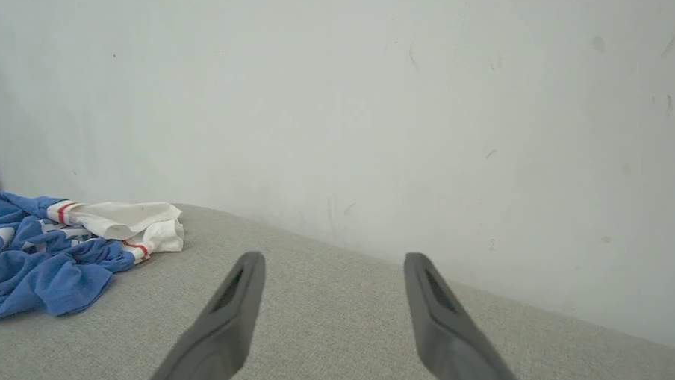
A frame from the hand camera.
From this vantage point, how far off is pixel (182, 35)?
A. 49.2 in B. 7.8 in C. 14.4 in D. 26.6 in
D
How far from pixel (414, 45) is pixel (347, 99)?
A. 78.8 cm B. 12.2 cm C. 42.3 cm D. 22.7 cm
B
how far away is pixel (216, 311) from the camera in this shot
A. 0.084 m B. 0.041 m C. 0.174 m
A
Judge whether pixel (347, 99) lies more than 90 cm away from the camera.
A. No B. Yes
A
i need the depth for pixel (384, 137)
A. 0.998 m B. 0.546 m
B
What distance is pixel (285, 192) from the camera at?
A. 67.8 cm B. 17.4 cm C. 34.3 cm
A
